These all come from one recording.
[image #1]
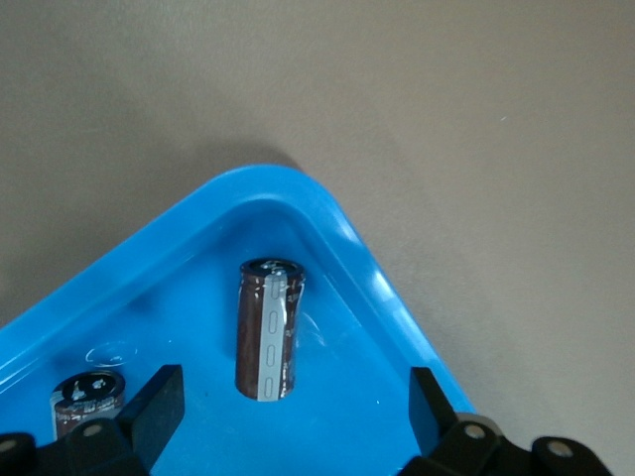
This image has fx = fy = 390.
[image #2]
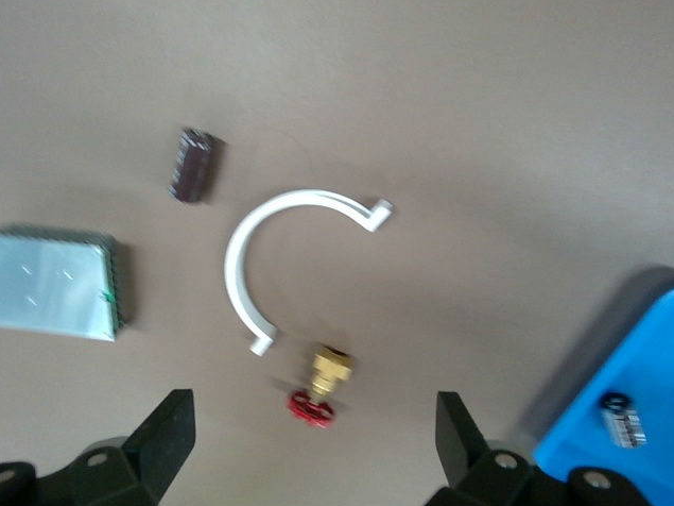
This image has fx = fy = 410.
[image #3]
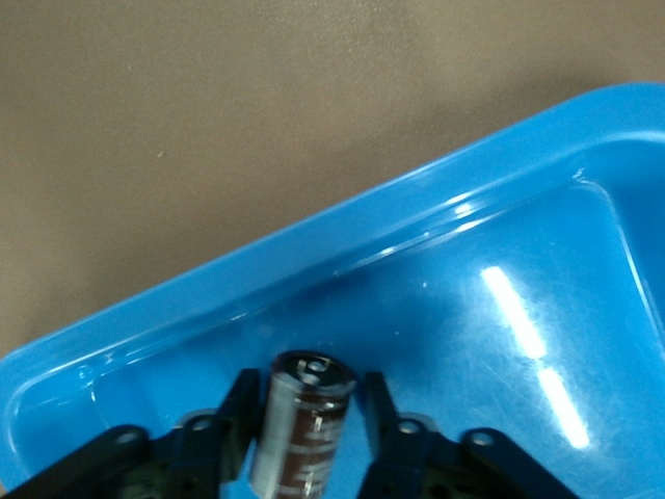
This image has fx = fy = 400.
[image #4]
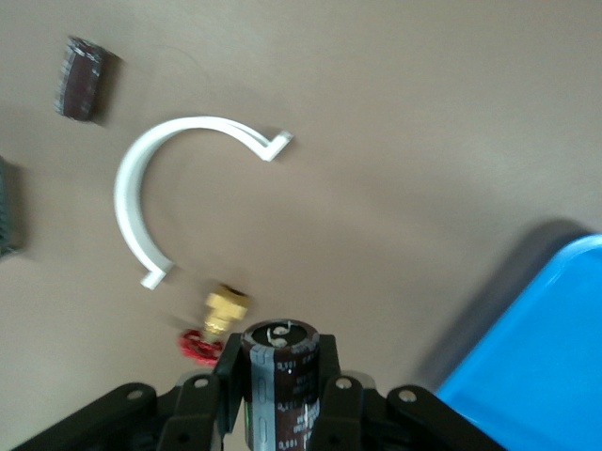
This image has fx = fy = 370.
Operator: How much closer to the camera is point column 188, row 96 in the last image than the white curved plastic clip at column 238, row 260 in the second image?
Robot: 0.079 m
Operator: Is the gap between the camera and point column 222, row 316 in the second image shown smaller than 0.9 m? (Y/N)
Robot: Y
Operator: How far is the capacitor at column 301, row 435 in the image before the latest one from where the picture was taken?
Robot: 0.128 m
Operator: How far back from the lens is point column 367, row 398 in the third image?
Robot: 0.145 m
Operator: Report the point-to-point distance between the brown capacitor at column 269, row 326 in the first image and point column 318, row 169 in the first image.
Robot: 0.076 m
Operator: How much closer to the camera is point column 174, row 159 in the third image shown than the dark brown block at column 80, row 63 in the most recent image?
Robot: 0.138 m
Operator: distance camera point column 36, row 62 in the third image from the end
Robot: 0.368 m
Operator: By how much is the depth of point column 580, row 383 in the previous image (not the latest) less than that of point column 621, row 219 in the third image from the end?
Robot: 0.222 m
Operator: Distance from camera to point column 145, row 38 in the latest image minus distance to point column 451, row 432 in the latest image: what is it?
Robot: 0.210 m
